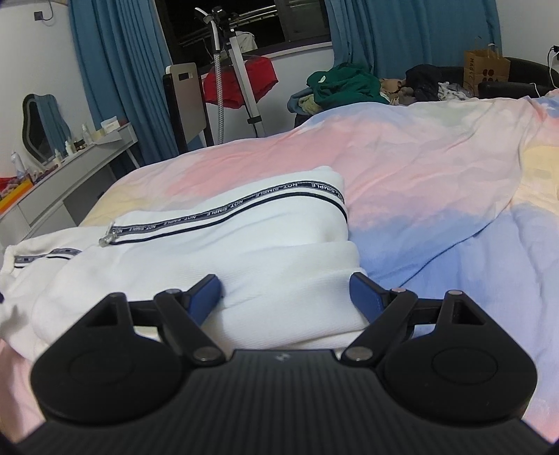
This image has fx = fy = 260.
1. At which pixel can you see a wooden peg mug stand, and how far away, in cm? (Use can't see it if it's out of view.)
can't see it
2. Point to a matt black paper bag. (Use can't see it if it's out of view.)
can't see it
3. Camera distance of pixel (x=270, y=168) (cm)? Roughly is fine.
45
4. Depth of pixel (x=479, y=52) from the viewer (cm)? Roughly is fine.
101
